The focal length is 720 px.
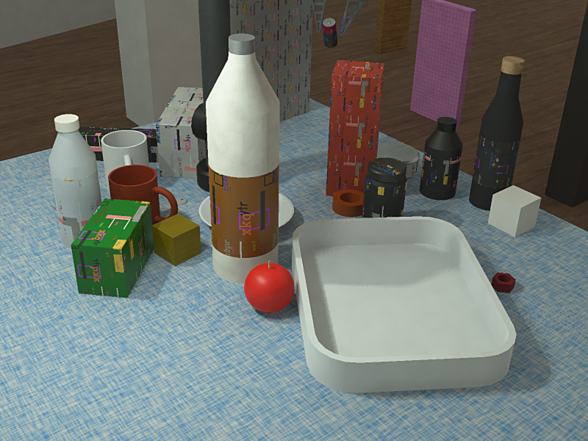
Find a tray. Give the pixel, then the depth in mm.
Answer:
(397,306), 902 mm

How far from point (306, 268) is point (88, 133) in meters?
0.493

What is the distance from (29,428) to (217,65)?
0.570 m

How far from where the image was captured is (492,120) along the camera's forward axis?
3.469ft

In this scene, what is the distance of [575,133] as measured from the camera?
7.524ft

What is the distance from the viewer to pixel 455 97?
286.7cm

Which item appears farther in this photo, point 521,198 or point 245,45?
point 521,198

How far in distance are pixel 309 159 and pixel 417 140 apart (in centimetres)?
164.1

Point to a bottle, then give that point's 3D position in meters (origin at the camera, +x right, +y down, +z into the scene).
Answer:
[498, 137], at (0.299, -0.121, 1.060)

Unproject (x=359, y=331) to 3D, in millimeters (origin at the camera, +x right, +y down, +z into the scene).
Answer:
(78, 131, 859)

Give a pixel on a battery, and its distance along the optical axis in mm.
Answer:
[329, 32], 1332 mm

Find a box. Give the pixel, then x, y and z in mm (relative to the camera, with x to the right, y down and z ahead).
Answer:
(353, 123), at (88, -144, 1083)

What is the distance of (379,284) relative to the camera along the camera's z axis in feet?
3.088

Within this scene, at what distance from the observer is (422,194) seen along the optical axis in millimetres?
1162

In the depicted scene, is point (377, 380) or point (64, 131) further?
point (64, 131)

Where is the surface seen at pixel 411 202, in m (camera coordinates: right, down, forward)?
(0.184, -0.028, 1.139)

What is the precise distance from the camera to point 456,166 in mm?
1124

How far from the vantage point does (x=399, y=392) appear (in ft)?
2.547

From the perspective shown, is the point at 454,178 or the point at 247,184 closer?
the point at 247,184

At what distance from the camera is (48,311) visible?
0.885m

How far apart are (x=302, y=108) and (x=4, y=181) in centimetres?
57.6
